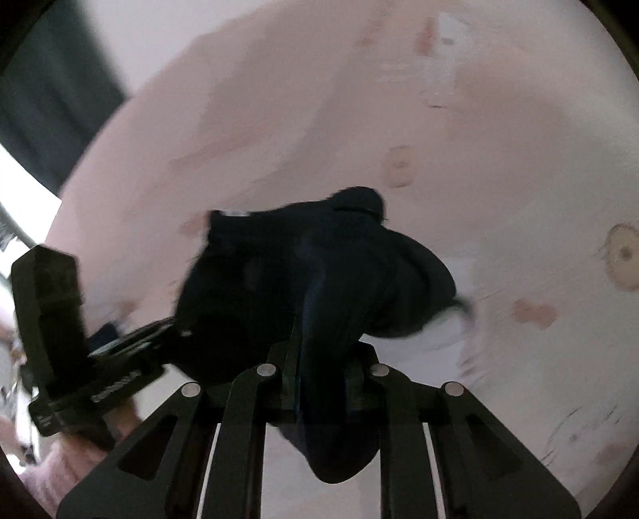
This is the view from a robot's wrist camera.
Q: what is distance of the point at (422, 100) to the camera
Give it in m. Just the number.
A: 0.328
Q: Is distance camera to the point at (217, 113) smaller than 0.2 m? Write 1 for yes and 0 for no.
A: 0
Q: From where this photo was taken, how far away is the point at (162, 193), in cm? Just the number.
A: 42.6
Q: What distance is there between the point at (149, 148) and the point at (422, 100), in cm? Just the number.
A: 51.4
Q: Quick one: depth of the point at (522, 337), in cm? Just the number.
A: 22.2
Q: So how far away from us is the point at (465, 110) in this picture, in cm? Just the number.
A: 29.9
